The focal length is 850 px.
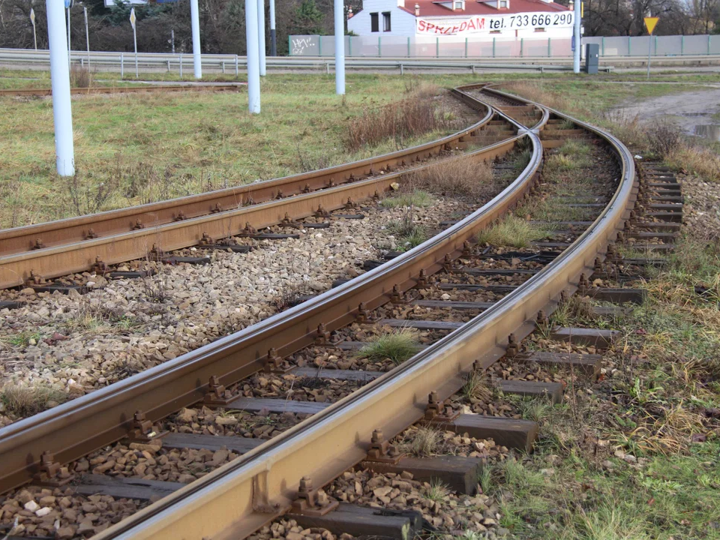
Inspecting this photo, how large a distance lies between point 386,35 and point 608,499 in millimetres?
68624

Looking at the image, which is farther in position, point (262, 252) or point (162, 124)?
point (162, 124)

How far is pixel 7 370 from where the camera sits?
17.1 ft

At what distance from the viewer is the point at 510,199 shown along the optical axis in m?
10.1

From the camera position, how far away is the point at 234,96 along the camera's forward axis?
1111 inches

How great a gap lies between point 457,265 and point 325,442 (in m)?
4.31

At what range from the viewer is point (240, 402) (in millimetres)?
4730

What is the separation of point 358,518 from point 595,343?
272cm

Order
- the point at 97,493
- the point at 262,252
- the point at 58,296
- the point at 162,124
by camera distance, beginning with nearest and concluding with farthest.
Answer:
1. the point at 97,493
2. the point at 58,296
3. the point at 262,252
4. the point at 162,124

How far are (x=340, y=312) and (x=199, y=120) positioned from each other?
1574cm

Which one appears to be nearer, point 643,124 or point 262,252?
point 262,252

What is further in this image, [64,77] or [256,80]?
[256,80]

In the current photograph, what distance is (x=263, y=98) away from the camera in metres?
27.6

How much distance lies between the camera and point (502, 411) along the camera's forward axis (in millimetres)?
4608

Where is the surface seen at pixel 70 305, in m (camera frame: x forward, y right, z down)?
(6.60, -2.25, 0.28)

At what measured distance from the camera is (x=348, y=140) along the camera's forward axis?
17405 mm

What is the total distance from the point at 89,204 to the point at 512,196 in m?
5.26

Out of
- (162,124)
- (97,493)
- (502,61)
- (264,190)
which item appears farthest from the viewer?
(502,61)

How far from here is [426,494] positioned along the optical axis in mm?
3731

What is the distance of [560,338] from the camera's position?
5.70 metres

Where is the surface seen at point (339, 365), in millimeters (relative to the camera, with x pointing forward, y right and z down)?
(5327, -129, 597)

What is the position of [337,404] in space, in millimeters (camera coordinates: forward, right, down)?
(4175, -108, 659)

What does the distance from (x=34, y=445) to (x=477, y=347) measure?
102 inches
